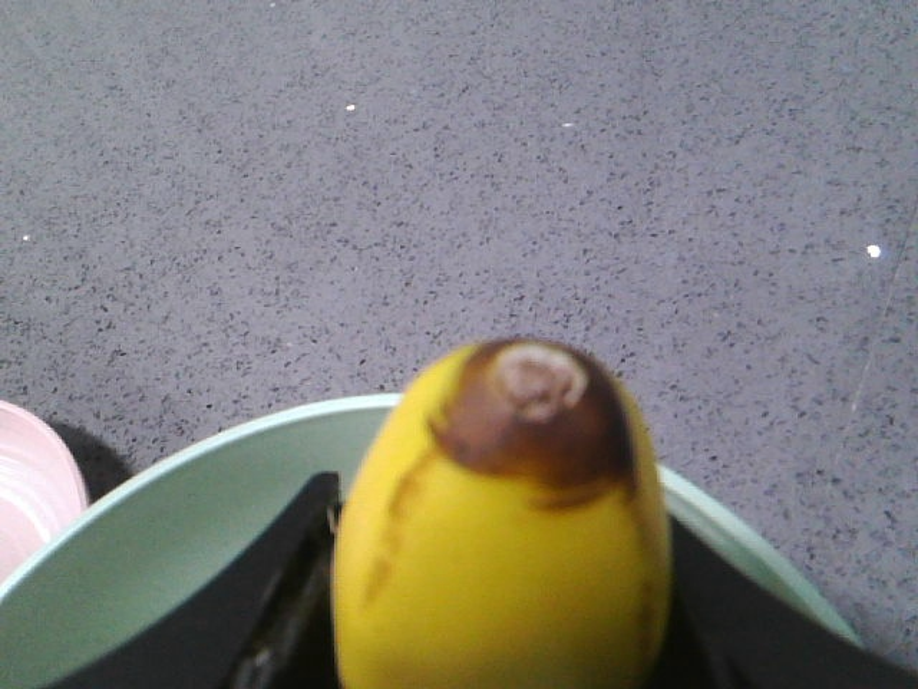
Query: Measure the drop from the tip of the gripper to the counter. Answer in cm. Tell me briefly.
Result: The tips are 12.4 cm up.
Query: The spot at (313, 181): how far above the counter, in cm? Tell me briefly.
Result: Its height is 0.0 cm.
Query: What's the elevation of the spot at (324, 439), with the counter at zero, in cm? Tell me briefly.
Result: It's 9.5 cm up.
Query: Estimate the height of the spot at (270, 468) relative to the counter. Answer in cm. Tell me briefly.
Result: Its height is 9.1 cm.
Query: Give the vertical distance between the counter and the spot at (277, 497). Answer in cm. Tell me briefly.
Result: It's 8.2 cm up.
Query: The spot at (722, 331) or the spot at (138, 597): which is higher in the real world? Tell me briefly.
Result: It's the spot at (138, 597).
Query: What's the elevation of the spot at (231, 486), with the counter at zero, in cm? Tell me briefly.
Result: Its height is 9.0 cm.
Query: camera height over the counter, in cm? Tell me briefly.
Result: It's 23.5 cm up.
